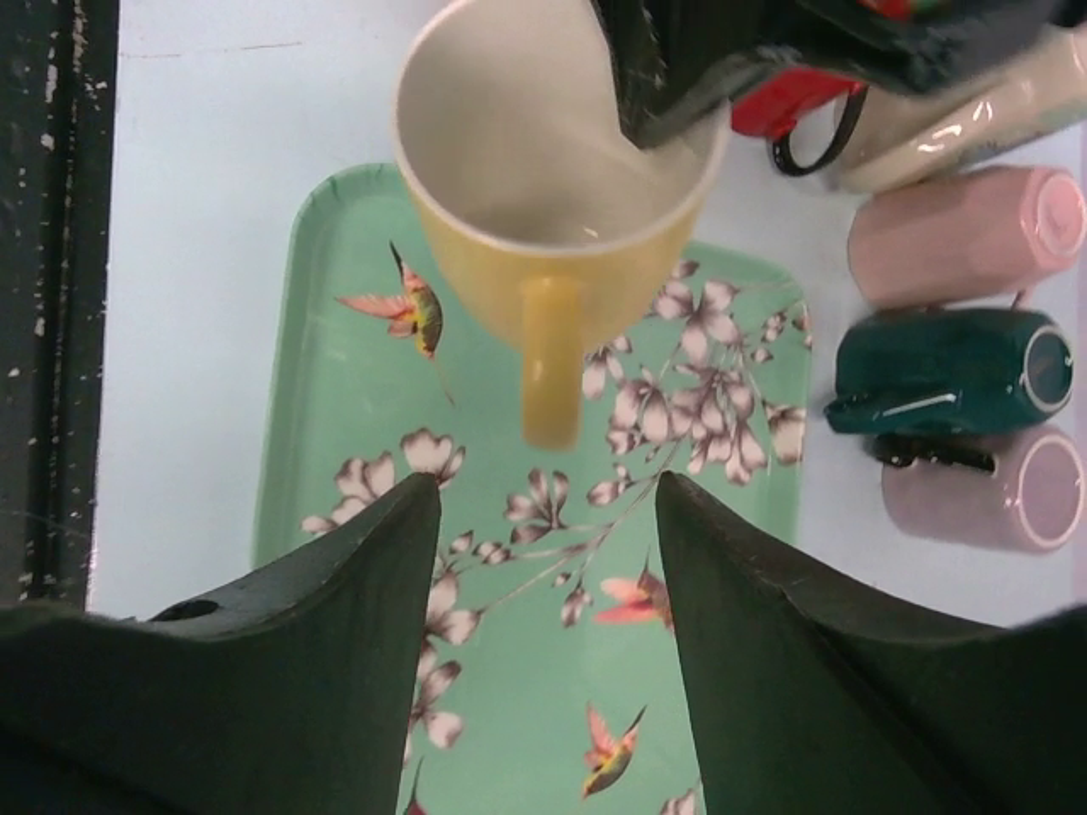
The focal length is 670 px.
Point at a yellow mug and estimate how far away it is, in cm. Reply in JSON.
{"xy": [556, 224], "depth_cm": 21.6}
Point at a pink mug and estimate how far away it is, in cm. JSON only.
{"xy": [982, 233], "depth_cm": 37.5}
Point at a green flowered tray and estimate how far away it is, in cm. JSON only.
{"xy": [549, 712], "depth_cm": 35.8}
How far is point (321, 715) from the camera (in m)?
0.08
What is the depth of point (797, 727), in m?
0.07
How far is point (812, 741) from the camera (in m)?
0.07
